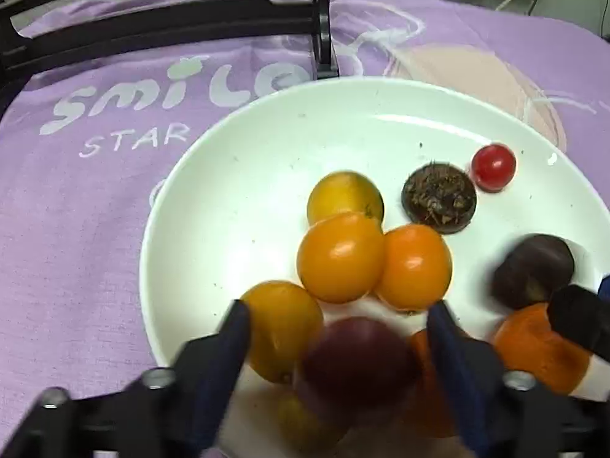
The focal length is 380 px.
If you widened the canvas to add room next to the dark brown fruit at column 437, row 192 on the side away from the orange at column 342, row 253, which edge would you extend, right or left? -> right
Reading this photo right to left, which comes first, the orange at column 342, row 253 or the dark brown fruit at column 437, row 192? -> the dark brown fruit
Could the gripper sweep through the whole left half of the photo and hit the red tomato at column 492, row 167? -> no
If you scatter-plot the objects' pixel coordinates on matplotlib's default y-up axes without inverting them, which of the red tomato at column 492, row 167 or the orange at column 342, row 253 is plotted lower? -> the red tomato
